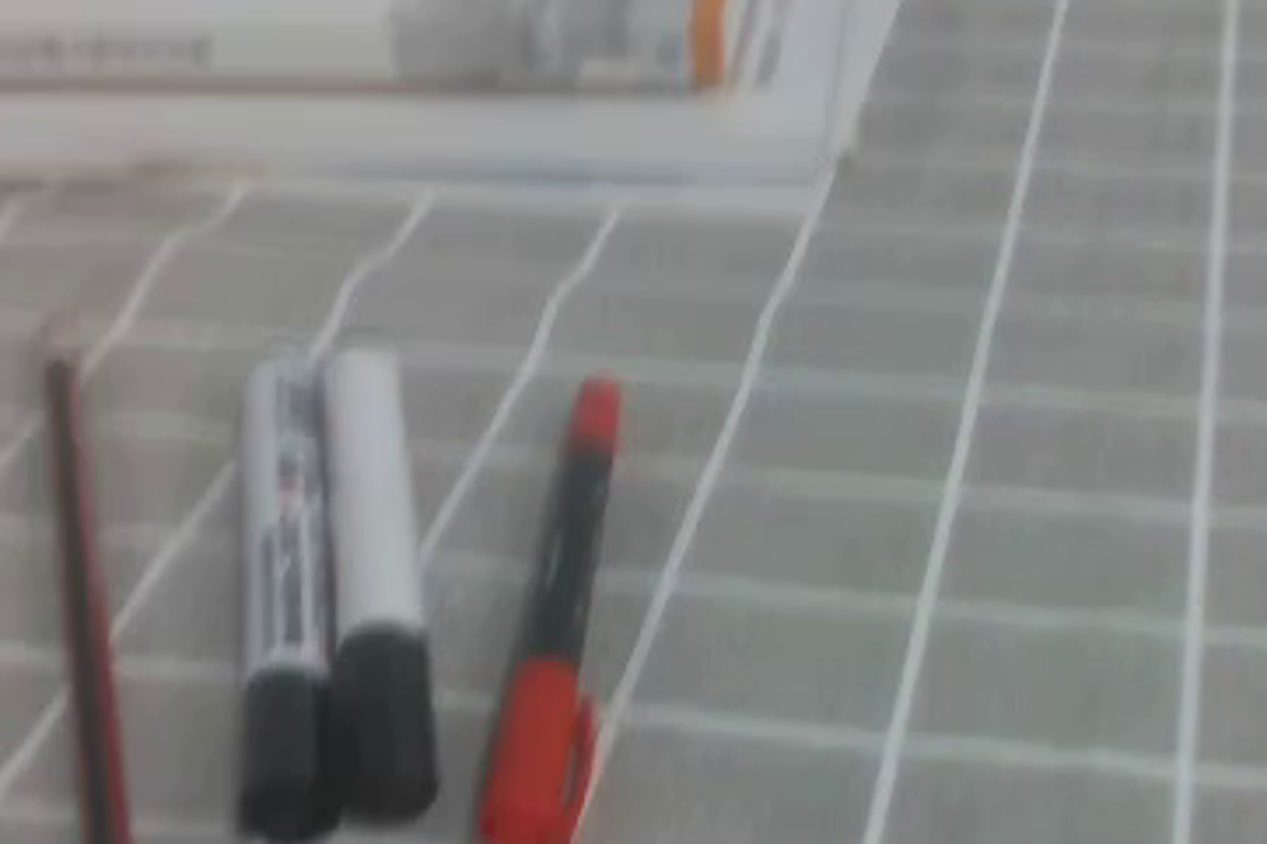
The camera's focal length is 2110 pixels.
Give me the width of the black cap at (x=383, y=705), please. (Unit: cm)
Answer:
approx. 1.7 centimetres
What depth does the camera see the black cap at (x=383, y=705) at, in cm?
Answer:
approx. 34.8 centimetres
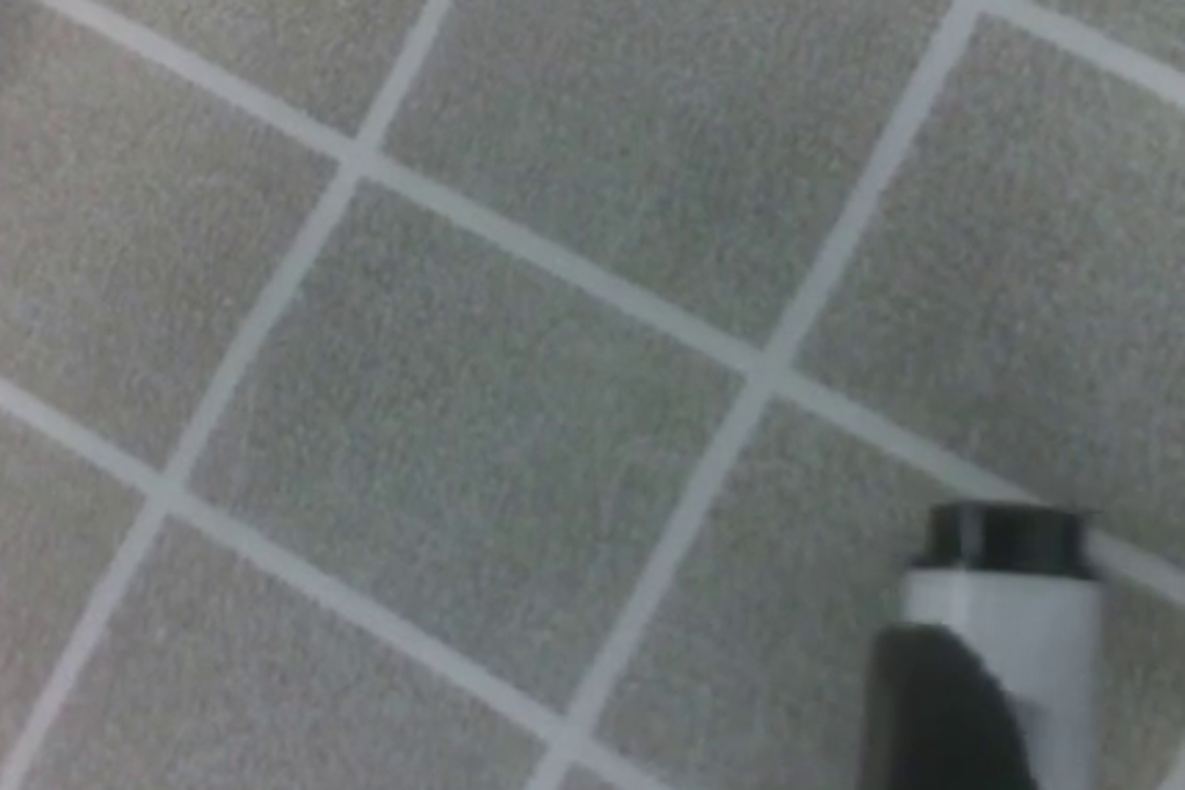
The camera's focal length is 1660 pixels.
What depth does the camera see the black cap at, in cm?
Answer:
approx. 14.3 centimetres
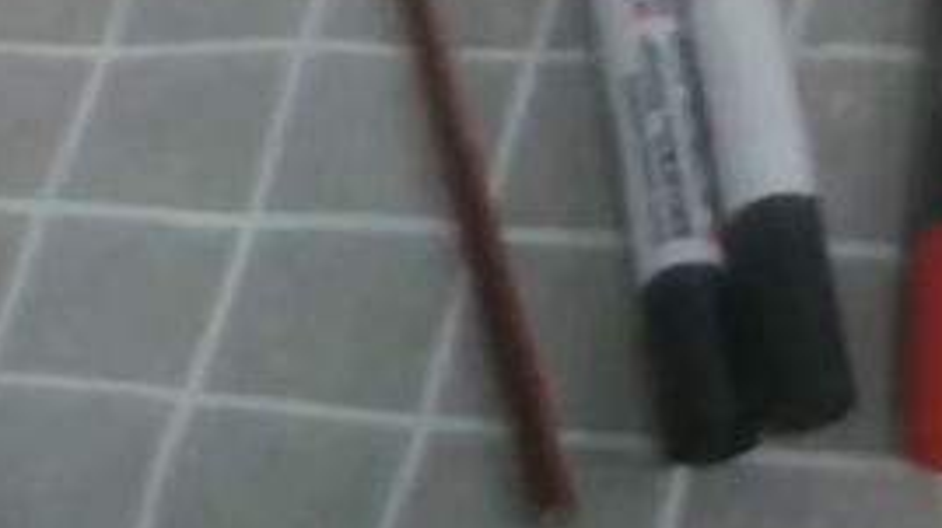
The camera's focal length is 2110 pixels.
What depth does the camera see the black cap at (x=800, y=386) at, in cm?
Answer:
approx. 34.3 centimetres
